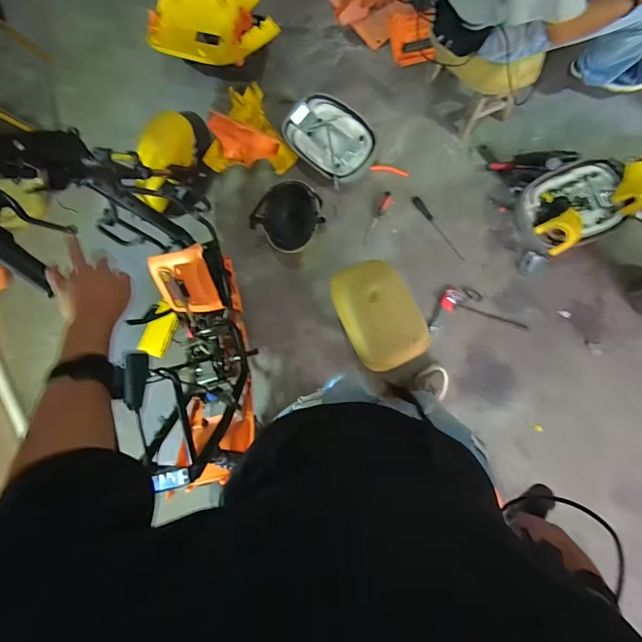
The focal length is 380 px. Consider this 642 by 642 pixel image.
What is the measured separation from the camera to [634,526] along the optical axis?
4.254 feet

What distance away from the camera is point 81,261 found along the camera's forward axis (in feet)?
1.830

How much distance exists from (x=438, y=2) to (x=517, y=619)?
1408 millimetres

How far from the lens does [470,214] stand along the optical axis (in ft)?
4.593

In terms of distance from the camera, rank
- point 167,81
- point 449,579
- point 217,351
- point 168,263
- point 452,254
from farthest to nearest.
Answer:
point 167,81, point 452,254, point 217,351, point 168,263, point 449,579

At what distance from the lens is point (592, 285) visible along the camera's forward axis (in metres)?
1.289

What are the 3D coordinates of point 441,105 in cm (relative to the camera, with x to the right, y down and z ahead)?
(47.7, -85.5, 141.0)

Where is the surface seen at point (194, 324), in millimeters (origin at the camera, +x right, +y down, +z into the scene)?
(-417, 5, 1254)

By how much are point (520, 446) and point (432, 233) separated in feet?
2.660

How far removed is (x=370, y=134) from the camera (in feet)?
4.459

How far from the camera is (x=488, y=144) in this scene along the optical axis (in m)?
1.433

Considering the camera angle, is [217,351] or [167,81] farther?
[167,81]

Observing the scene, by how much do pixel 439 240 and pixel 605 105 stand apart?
0.951 meters

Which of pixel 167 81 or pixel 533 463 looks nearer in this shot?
pixel 533 463

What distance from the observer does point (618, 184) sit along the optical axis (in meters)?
1.269

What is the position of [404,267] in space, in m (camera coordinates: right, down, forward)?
(0.313, -0.207, 1.393)

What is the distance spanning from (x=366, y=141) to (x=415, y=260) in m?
0.486

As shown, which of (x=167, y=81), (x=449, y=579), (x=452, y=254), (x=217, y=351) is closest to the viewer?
(x=449, y=579)

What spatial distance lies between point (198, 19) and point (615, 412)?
2139 mm

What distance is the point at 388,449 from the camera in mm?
588

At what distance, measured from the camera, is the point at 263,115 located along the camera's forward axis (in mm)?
1437

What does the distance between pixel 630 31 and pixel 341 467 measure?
53.63 inches

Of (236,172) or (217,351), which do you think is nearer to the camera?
(217,351)
